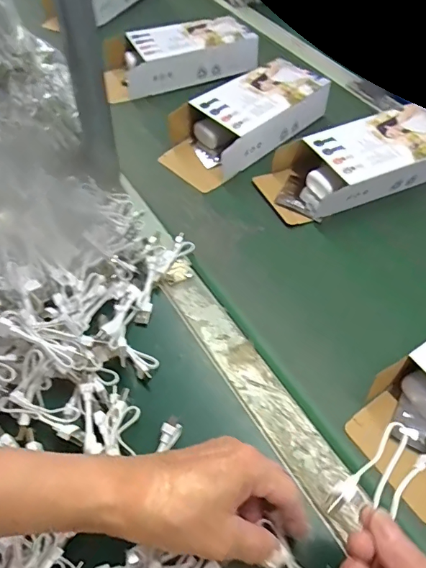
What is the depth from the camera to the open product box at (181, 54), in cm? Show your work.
Edges: (104, 75), (258, 45)
Physical span parallel to the image plane ≈ 25.5 cm
Span in the image = √((258 - 104)² + (75 - 45)²) = 157 px
Focal length ≈ 430 px
Distance = focal length × physical span / span in the image = 430 × 25.5 / 157 = 69.8 cm
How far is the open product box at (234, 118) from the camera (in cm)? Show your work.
Edges: (169, 169), (315, 72)
Physical span parallel to the image plane ≈ 24.4 cm
Span in the image = √((315 - 169)² + (169 - 72)²) = 175 px
Distance = focal length × physical span / span in the image = 430 × 24.4 / 175 = 60.0 cm
